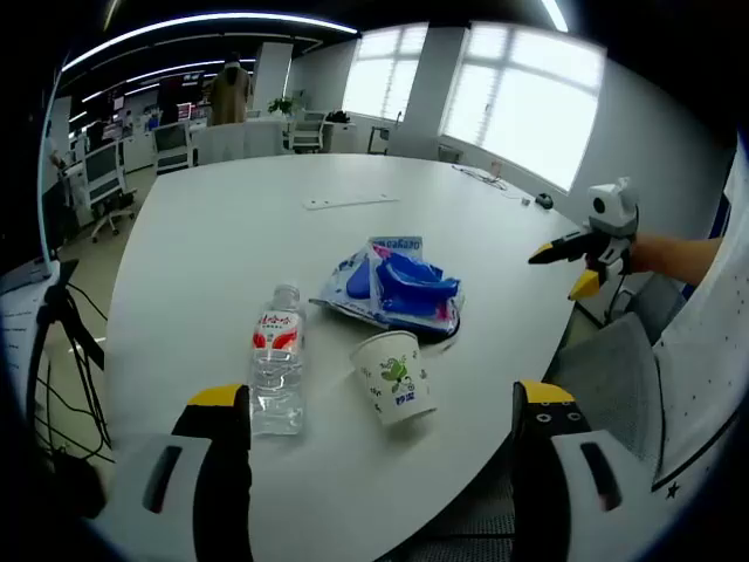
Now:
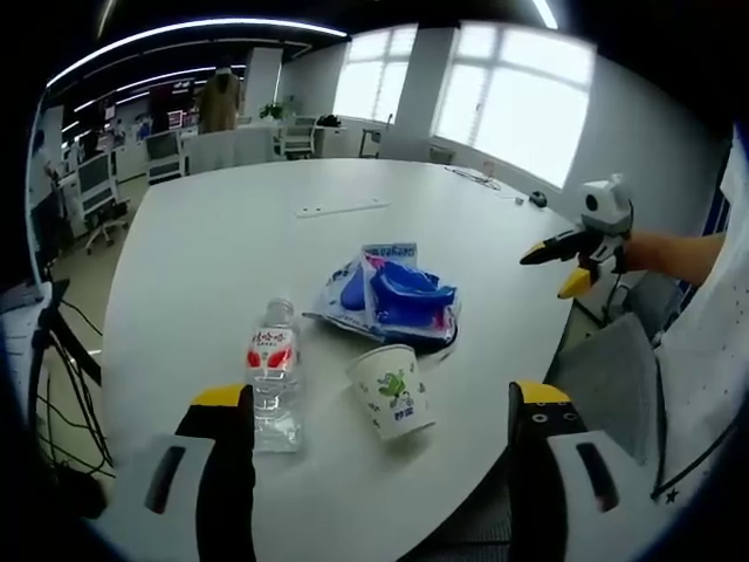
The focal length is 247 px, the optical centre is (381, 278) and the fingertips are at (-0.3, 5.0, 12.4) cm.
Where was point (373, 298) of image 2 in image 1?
[379, 286]
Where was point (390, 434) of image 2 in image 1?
[391, 419]
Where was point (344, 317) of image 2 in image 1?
[349, 305]
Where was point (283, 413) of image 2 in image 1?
[286, 395]
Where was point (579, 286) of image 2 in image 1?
[588, 288]
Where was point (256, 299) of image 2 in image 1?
[263, 285]
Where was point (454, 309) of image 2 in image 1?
[457, 302]
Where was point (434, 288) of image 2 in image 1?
[438, 280]
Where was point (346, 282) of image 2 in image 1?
[353, 272]
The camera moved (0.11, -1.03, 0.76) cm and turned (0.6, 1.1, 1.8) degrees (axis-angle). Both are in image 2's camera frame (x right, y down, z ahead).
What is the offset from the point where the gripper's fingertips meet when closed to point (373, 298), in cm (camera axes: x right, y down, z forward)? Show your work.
Match in image 1: (379, 286)
Lens distortion: small
With the camera's turn undone = (379, 286) rotated by (-0.6, -1.1, -1.8) degrees = (375, 289)
Shift in y = 289 - 298 = -9 px, too small to triangulate
Depth by eye ≈ 26.8 cm
Right of the camera = (x - centre x) × depth / focal length = (373 - 381) × 26.8 / 247 = -0.9 cm
Down from the camera = (y - centre y) × depth / focal length = (298 - 278) × 26.8 / 247 = 2.2 cm
From the fingertips = (right, down, depth) - fingertips = (-0.9, 2.2, 26.8) - (-0.3, 5.0, 12.4) = (-0.6, -2.8, 14.4) cm
Between the fingers? no
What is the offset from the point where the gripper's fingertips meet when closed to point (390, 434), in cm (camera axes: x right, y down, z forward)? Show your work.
Match in image 1: (391, 419)
Lens distortion: too large to triangulate
Depth by eye ≈ 17.9 cm
Right of the camera ≈ 0.8 cm
Down from the camera ≈ 13.2 cm
From the fingertips = (right, down, depth) - fingertips = (0.8, 13.2, 17.9) - (-0.3, 5.0, 12.4) = (1.1, 8.2, 5.5) cm
Between the fingers? no
